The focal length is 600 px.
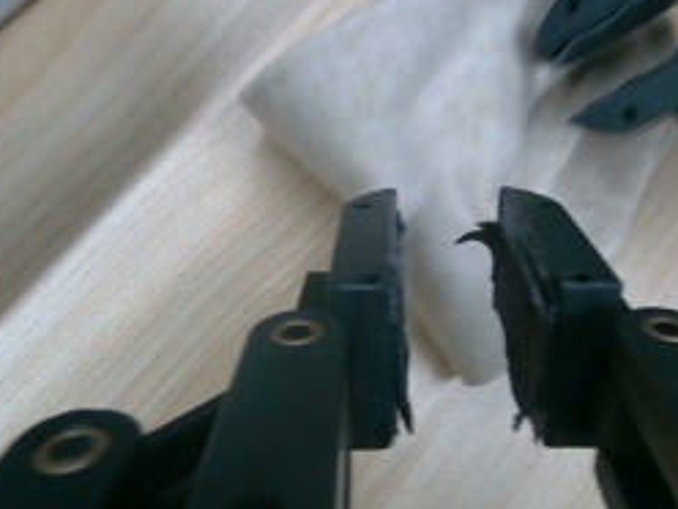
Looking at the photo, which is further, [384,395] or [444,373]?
[444,373]

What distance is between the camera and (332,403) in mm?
62

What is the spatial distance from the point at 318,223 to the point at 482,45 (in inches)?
2.25

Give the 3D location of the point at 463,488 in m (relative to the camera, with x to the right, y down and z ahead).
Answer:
(0.031, 0.058, 0.145)

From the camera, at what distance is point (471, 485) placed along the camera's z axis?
14.5 centimetres

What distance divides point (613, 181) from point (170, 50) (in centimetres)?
11.4

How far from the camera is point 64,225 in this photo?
0.465ft

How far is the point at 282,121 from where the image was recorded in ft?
0.389

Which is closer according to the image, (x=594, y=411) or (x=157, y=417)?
(x=594, y=411)

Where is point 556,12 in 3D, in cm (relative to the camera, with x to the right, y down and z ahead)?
(4.5, -5.0, 11.8)

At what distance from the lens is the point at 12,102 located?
0.144m

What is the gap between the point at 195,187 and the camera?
147mm

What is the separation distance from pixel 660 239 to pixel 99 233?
0.484ft

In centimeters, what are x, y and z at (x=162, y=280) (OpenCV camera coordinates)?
(-4.0, 0.6, 14.3)

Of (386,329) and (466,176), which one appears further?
(466,176)

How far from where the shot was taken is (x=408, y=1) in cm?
12.3

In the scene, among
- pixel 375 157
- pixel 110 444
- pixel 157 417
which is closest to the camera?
pixel 110 444

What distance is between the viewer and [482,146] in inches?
5.02

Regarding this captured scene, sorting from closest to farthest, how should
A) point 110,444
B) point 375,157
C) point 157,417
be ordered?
1. point 110,444
2. point 375,157
3. point 157,417

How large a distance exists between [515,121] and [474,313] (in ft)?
0.150

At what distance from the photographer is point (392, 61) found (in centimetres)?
12.3

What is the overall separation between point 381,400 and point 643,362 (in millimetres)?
34
